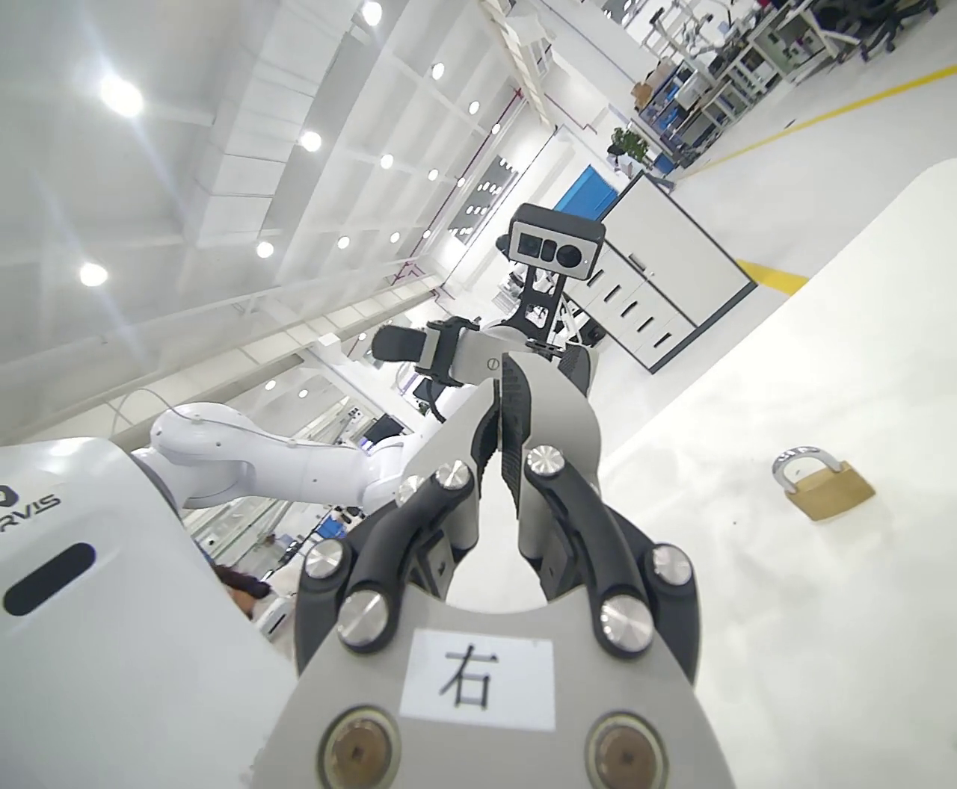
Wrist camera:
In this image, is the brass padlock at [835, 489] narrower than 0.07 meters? Yes
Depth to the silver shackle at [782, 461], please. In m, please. Its depth is about 0.227 meters.
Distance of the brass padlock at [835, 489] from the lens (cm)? It's 22.0 centimeters away.
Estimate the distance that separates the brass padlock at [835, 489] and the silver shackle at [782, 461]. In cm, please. That's roughly 3.8 centimeters.
